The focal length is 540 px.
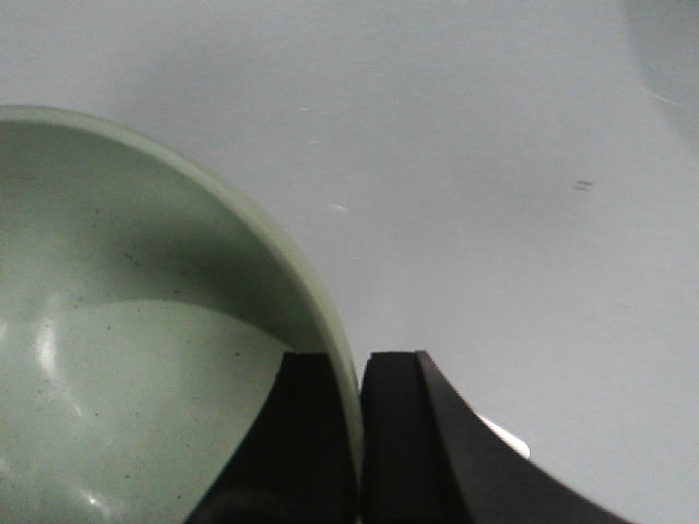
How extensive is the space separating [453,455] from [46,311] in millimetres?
128

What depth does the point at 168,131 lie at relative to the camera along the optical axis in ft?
0.794

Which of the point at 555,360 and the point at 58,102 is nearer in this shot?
the point at 555,360

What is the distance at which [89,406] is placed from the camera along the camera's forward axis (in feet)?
0.506

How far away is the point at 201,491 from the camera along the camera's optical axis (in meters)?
0.151

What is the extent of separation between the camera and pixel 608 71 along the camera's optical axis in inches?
8.62

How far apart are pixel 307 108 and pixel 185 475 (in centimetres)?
15.2

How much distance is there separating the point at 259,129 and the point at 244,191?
28 mm

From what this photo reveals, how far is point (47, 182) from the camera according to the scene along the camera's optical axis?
13.9cm

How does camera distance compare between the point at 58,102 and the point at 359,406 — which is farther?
the point at 58,102

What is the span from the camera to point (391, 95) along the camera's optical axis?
23.0 cm

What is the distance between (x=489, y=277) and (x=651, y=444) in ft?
0.304

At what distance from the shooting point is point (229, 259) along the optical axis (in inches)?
5.95

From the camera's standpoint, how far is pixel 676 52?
0.216 meters

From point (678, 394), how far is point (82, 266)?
8.84 inches

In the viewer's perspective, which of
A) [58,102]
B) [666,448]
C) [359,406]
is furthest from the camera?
[58,102]

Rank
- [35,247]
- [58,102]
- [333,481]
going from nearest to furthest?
[333,481] → [35,247] → [58,102]

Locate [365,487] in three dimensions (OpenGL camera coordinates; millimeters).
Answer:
(3, -36, -81)

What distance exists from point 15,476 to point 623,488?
0.219 m

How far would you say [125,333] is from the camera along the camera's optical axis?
15.5 cm

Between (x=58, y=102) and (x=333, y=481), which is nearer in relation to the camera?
(x=333, y=481)

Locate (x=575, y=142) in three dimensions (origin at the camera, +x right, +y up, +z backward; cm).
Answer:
(9.3, 4.4, -22.1)

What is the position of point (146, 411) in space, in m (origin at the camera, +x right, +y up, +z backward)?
(-0.057, -0.046, -0.154)
